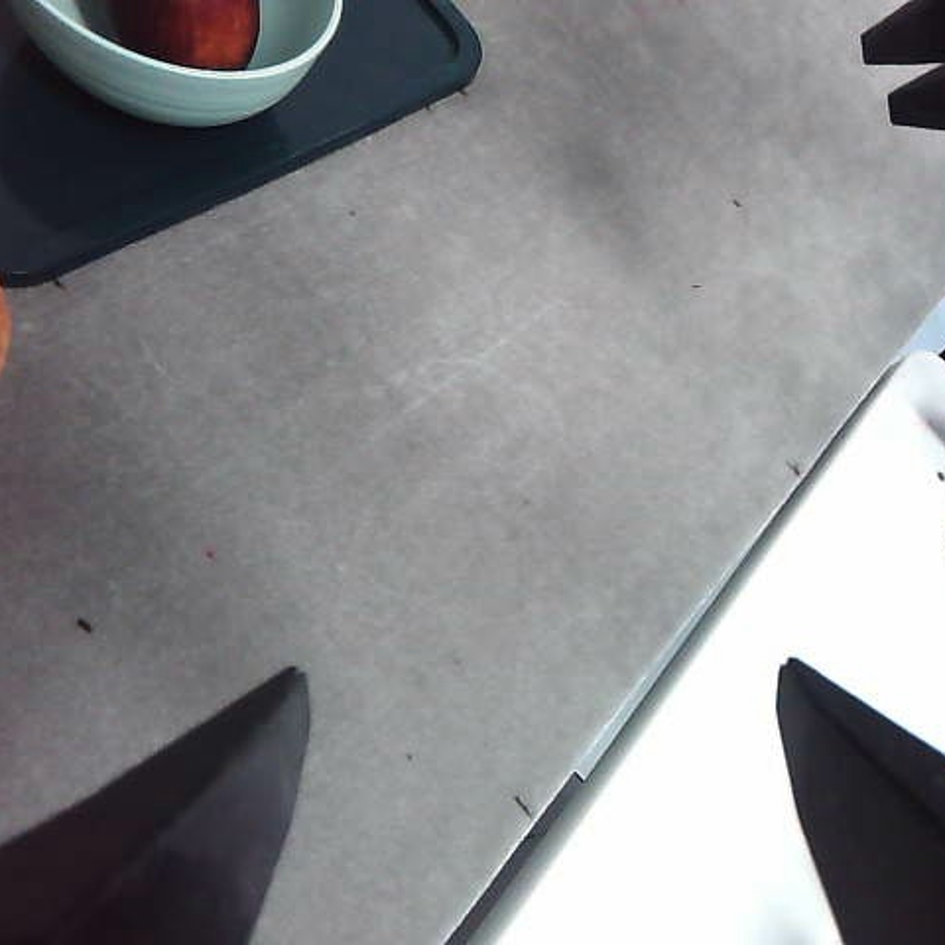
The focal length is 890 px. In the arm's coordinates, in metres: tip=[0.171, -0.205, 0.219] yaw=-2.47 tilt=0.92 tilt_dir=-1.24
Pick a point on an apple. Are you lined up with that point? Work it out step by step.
Apple: at (205, 34)
Spot straight below the gripper: (297, 841)
Offset right in the image ≈ -0.079 m
Offset up in the image ≈ 0.266 m
Image right, in the arm's axes = (cos(yaw), sin(yaw)) = (cos(-2.47), sin(-2.47)) = (-0.783, -0.622)
Image up, in the arm's axes = (-sin(yaw), cos(yaw)) = (0.622, -0.783)
Move = offset right × image right + offset up × image up = -0.079 × (-0.783, -0.622) + 0.266 × (0.622, -0.783) = (0.227, -0.159) m
New position = tip + move = (0.171, -0.205) + (0.227, -0.159) = (0.398, -0.364) m
Distance to move = √(0.227² + (-0.159)²) = 0.277 m
Lined up (within 0.02 m)? 0.277 ≥ 0.02, so no
